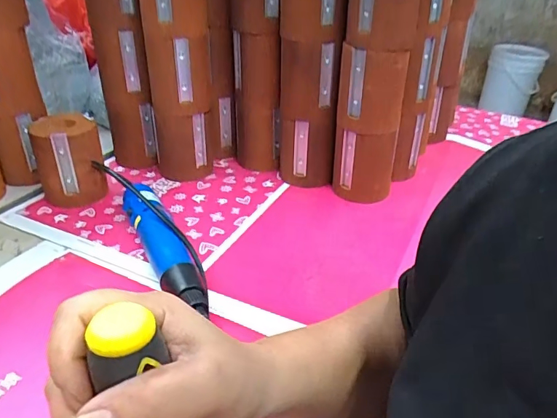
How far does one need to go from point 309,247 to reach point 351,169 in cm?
13.4

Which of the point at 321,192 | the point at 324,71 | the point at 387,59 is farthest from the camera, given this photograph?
the point at 321,192

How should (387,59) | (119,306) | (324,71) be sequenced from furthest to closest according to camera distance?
(324,71) → (387,59) → (119,306)

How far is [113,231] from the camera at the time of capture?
0.559m

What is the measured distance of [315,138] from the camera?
2.025ft

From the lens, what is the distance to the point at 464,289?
0.205 meters

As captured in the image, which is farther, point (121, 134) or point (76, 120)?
point (121, 134)

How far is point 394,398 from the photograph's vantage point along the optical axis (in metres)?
0.207

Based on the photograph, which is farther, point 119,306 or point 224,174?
point 224,174

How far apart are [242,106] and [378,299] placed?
16.56 inches

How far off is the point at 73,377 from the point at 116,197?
46.2 centimetres

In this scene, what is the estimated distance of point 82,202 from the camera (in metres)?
0.601

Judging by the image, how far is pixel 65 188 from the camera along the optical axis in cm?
58.4

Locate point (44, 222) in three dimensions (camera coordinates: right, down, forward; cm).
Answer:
(-28.7, 1.7, 57.0)

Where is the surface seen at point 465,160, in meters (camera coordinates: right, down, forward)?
(0.305, -0.079, 0.759)

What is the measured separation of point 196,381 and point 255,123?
0.532m

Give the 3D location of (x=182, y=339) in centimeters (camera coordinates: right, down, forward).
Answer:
(-4.1, 5.5, 19.7)

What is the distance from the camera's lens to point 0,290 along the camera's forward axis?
472mm

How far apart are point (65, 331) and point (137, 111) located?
20.63 inches

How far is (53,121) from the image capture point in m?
0.584

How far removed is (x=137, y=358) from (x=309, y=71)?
1.430 feet

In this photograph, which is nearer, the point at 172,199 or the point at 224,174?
the point at 172,199

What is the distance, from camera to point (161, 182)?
661 millimetres
